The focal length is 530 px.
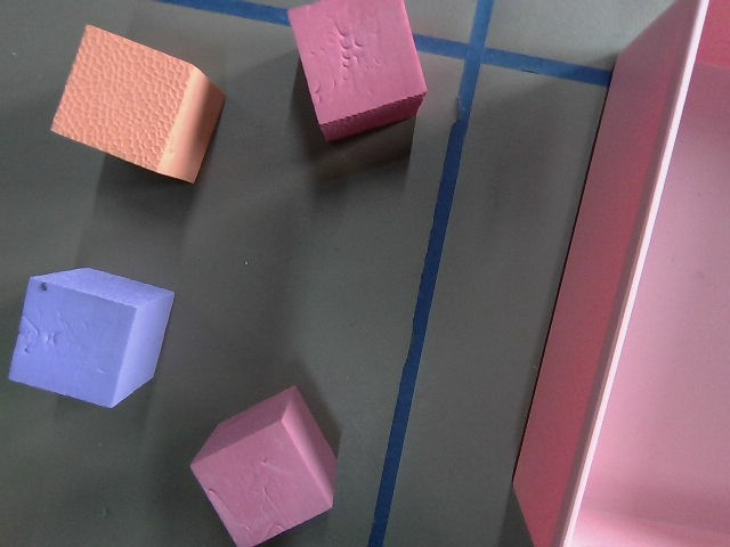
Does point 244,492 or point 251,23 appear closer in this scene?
point 244,492

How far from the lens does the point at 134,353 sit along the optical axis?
0.994 ft

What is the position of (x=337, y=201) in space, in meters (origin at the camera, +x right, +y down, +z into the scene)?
(-0.019, -0.046, 0.340)

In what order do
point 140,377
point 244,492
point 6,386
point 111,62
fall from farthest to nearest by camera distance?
point 6,386, point 140,377, point 244,492, point 111,62

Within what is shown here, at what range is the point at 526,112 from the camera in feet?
1.10

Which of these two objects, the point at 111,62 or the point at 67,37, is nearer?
the point at 111,62

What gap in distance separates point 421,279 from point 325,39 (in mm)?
155

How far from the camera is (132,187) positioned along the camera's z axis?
340 millimetres

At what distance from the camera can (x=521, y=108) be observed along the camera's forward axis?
1.099ft

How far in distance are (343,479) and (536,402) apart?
138 mm

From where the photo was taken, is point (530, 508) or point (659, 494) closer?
point (530, 508)

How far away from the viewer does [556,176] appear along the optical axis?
33.9 centimetres

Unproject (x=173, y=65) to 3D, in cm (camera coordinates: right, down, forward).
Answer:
(-10.1, -10.8, 27.6)

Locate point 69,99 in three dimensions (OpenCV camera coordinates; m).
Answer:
(-0.156, -0.091, 0.276)

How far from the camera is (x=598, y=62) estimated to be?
13.09 inches

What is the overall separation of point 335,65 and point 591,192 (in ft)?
0.56

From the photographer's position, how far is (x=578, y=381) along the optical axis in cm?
28.1

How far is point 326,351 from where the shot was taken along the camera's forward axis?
349 millimetres

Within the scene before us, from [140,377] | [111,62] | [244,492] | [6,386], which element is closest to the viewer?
[111,62]

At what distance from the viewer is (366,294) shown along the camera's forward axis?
34.6 cm

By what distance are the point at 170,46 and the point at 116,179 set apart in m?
0.09

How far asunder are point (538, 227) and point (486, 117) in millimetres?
78

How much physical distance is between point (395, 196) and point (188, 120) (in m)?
0.13
